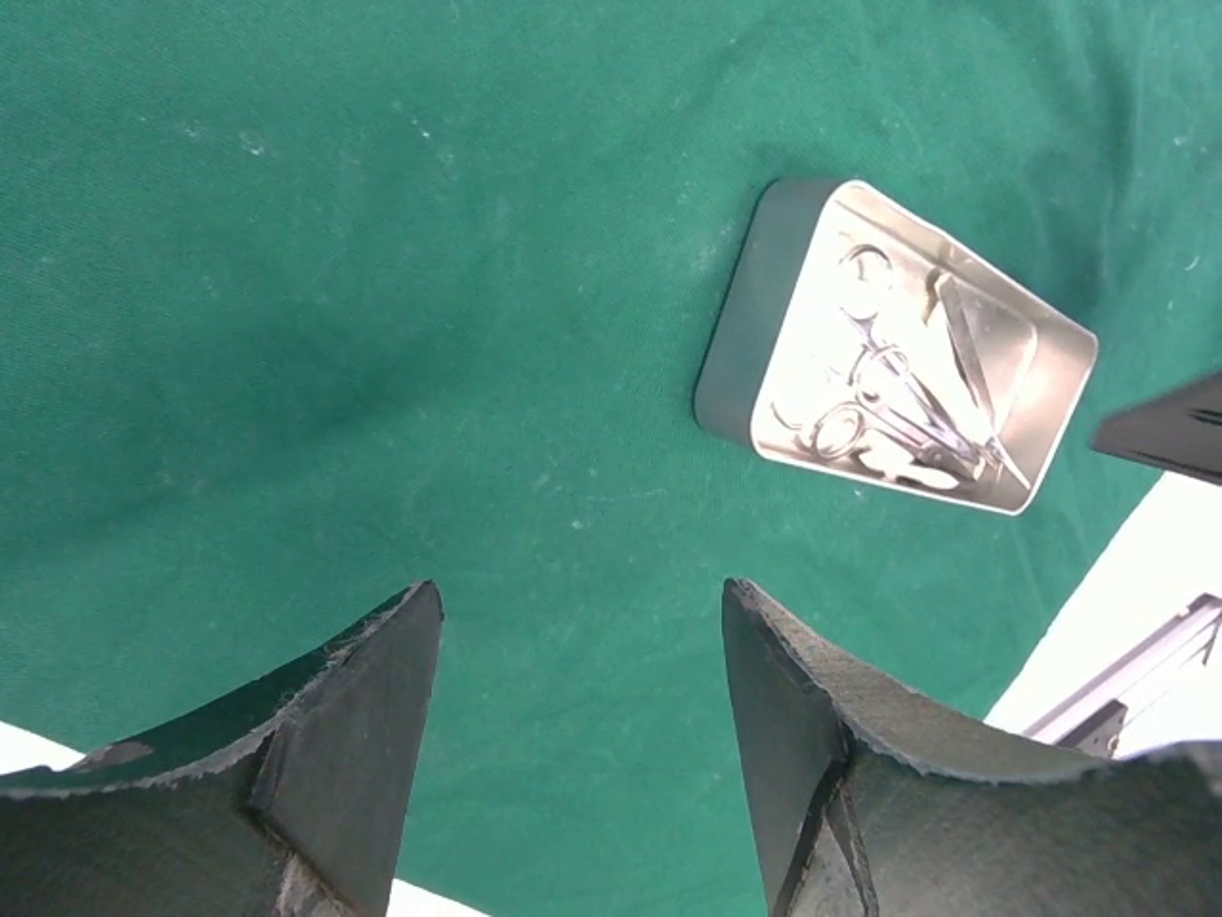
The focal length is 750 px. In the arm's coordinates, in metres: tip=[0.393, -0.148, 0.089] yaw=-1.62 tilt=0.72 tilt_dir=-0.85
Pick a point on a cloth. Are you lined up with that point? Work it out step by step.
Cloth: pixel (367, 276)
Where the gripper would land if lowered straight down: (450, 473)
Offset right in the picture ≈ -0.017 m
Offset up in the picture ≈ 0.054 m
Picture right, in the arm's axes = (cos(yaw), sin(yaw)) = (cos(-1.62), sin(-1.62)) = (-0.049, -0.999)
Picture up, in the arm's axes = (-sin(yaw), cos(yaw)) = (0.999, -0.049)
Move = offset right × picture right + offset up × picture up = -0.017 × (-0.049, -0.999) + 0.054 × (0.999, -0.049) = (0.055, 0.014) m
Target = tip + move = (0.393, -0.148) + (0.055, 0.014) = (0.448, -0.134) m
Length of the move = √(0.055² + 0.014²) = 0.057 m
Lined up (within 0.02 m)? 0.057 ≥ 0.02, so no
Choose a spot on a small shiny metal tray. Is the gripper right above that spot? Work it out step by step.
Small shiny metal tray: pixel (986, 352)
Where the gripper would land if lowered straight down: (450, 473)
Offset right in the picture ≈ 0.244 m
Offset up in the picture ≈ 0.009 m
Picture right, in the arm's axes = (cos(yaw), sin(yaw)) = (cos(-1.62), sin(-1.62)) = (-0.049, -0.999)
Picture up, in the arm's axes = (-sin(yaw), cos(yaw)) = (0.999, -0.049)
Move = offset right × picture right + offset up × picture up = 0.244 × (-0.049, -0.999) + 0.009 × (0.999, -0.049) = (-0.003, -0.244) m
Target = tip + move = (0.393, -0.148) + (-0.003, -0.244) = (0.390, -0.392) m
Length of the move = √((-0.003)² + (-0.244)²) = 0.244 m
Lined up (within 0.02 m)? 0.244 ≥ 0.02, so no
